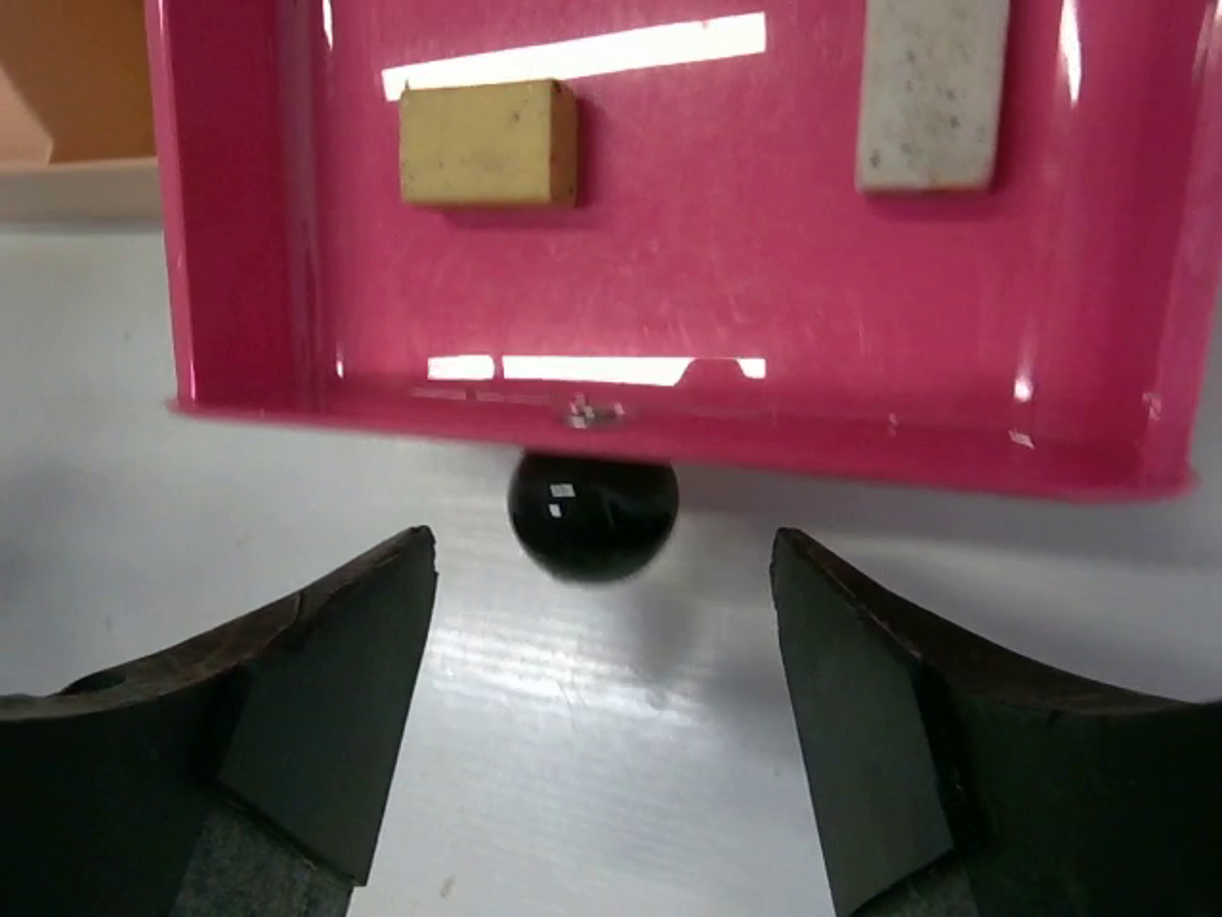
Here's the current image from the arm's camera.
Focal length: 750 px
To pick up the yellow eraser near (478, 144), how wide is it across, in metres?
0.021 m
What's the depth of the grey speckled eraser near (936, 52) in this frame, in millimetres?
115 mm
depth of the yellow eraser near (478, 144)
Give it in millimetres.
134 mm
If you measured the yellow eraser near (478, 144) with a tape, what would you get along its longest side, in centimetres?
3.2 cm
